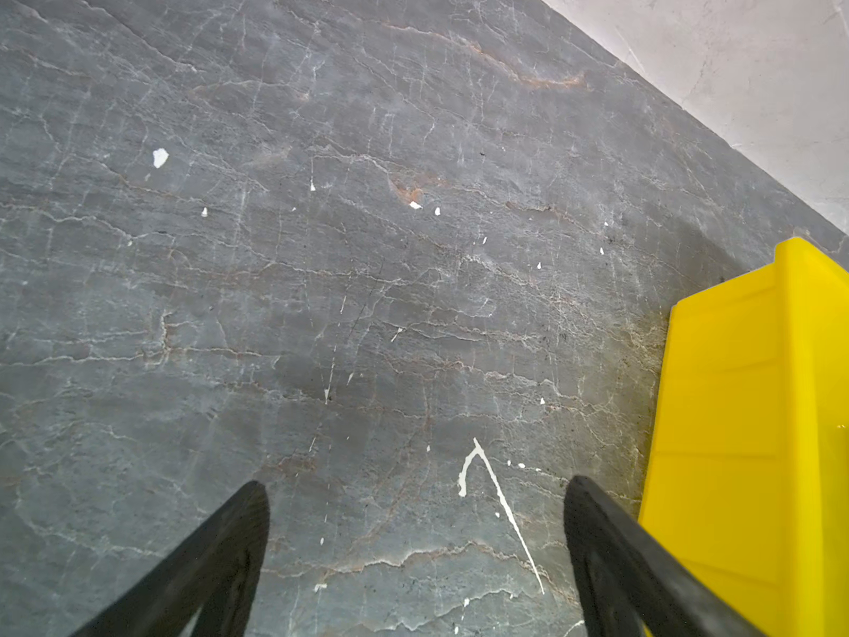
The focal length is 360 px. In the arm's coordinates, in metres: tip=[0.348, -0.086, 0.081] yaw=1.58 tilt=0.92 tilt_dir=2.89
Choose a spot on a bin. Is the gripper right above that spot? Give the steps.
Bin: pixel (792, 441)
Where the gripper would land: (363, 497)
Error right in the picture: about 0.153 m
Error up in the picture: about 0.018 m
Picture right, in the arm's axes = (cos(yaw), sin(yaw)) = (cos(1.58), sin(1.58)) = (-0.009, 1.000)
Picture up, in the arm's axes = (-sin(yaw), cos(yaw)) = (-1.000, -0.009)
Move = error right * picture right + error up * picture up = 0.153 * (-0.009, 1.000) + 0.018 * (-1.000, -0.009) = (-0.019, 0.153) m
Goal = tip + move = (0.348, -0.086) + (-0.019, 0.153) = (0.329, 0.067) m
Length of the move = sqrt((-0.019)^2 + 0.153^2) = 0.154 m
Lined up (within 0.02 m)? 0.154 >= 0.02, so no
